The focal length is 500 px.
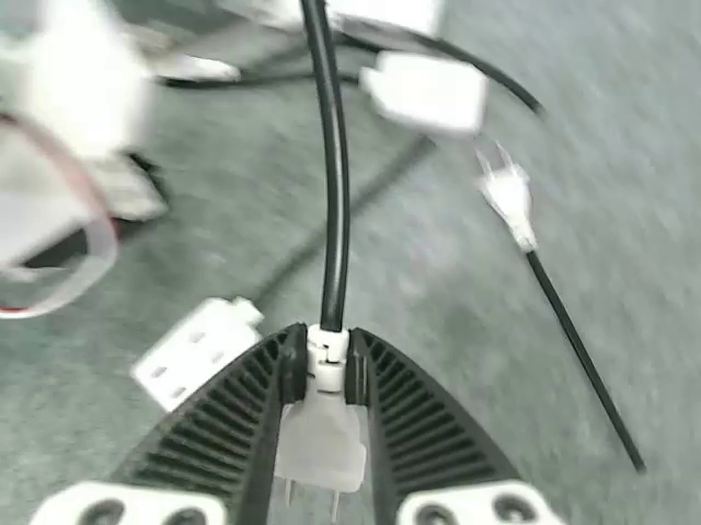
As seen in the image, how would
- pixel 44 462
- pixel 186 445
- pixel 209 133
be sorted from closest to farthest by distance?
pixel 186 445
pixel 44 462
pixel 209 133

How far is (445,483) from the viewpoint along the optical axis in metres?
0.082

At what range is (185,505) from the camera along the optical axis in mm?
73

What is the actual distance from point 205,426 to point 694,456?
30.5cm

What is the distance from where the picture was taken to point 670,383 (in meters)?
0.289

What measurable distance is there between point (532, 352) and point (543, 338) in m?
0.011

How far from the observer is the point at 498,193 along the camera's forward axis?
0.286 metres

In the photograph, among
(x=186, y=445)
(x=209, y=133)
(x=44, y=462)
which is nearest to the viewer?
(x=186, y=445)

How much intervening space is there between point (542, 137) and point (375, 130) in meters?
0.103

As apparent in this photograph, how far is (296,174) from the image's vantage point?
0.274m

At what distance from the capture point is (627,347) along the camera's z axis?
0.288 m

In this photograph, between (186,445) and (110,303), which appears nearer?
(186,445)

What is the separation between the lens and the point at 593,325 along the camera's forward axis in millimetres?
286

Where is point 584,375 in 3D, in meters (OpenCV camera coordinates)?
(0.134, 0.066, 0.280)

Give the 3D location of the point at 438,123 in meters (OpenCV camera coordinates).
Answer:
(0.051, -0.074, 0.274)

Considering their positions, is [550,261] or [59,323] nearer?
[59,323]

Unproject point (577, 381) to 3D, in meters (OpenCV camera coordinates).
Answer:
(0.130, 0.069, 0.279)

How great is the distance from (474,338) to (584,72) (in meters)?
0.186

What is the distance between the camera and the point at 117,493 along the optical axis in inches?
2.89

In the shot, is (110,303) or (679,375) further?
(679,375)

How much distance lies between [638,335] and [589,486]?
0.295 feet

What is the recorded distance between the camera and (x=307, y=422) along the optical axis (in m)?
0.129

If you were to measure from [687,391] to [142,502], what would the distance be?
12.52 inches
